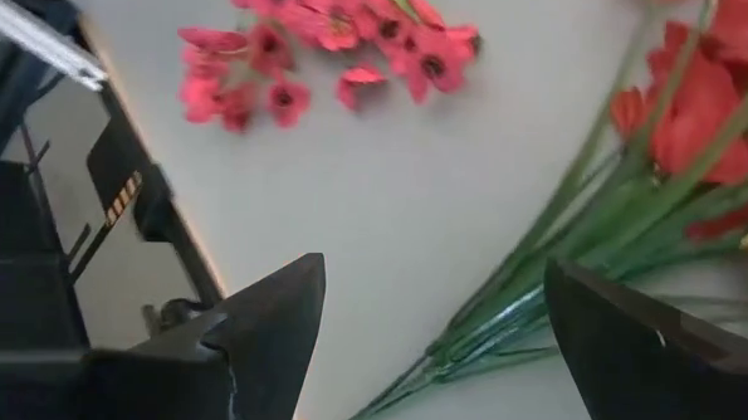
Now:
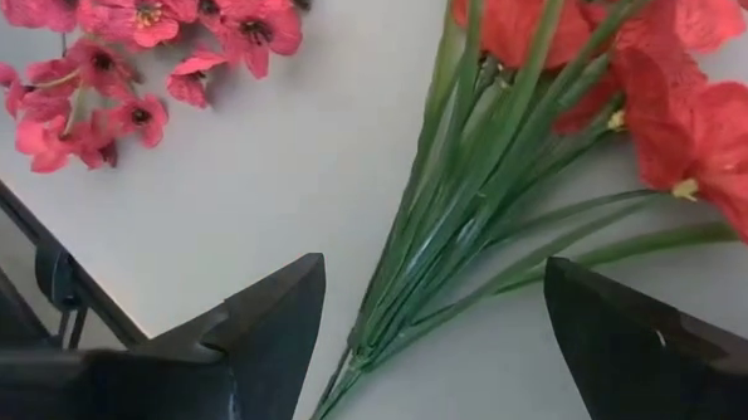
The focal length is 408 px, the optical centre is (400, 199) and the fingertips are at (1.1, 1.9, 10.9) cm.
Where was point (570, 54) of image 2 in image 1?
[727, 177]
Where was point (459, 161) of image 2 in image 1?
[592, 229]
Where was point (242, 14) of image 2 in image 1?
[425, 50]
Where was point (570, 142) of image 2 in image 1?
[693, 246]
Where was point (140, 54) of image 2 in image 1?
[306, 50]
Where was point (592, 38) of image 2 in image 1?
out of view
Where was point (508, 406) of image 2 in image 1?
out of view
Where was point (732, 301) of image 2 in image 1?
out of view
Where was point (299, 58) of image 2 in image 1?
[454, 98]
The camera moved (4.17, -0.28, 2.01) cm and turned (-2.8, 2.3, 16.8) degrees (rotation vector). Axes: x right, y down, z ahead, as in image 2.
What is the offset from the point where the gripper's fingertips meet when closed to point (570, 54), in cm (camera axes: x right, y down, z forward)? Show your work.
In image 1: (727, 177)
Lens distortion: small
Corrected for the turn = (727, 177) rotated by (2.8, -2.3, -16.8) degrees = (681, 69)
Parallax in x = 681 - 570 = 111 px
Pixels from centre = 681 - 400 = 281 px
Depth = (focal length × move right - pixels from centre × move ahead) / parallax = (408 × 4.17 - 281 × 2.01) / 111 = (1701.36 - 564.81) / 111 = 1136.55 / 111 = 10.2 cm
Right of the camera = (x - centre x) × depth / focal length = (570 - 400) × 10.2 / 408 = 4.2 cm
Down from the camera = (y - centre y) × depth / focal length = (54 - 199) × 10.2 / 408 = -3.6 cm
Offset = (right, down, depth) - fingertips = (4.2, -3.6, 10.2) - (1.1, 1.9, 10.9) = (3.1, -5.5, -0.7) cm
If I closed now, would that point be between the fingertips? no
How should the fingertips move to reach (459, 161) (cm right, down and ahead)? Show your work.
In image 1: (592, 229)
Lens distortion: small
Corrected for the turn = (592, 229) rotated by (2.8, -2.3, -16.8) degrees = (570, 156)
Parallax in x = 570 - 459 = 111 px
Pixels from centre = 570 - 400 = 170 px
Depth = (focal length × move right - pixels from centre × move ahead) / parallax = (408 × 4.17 - 170 × 2.01) / 111 = (1701.36 - 341.7) / 111 = 1359.66 / 111 = 12.2 cm
Right of the camera = (x - centre x) × depth / focal length = (459 - 400) × 12.2 / 408 = 1.8 cm
Down from the camera = (y - centre y) × depth / focal length = (161 - 199) × 12.2 / 408 = -1.1 cm
Offset = (right, down, depth) - fingertips = (1.8, -1.1, 12.2) - (1.1, 1.9, 10.9) = (0.7, -3.0, 1.3) cm
If I closed now, would that point be between the fingertips? no
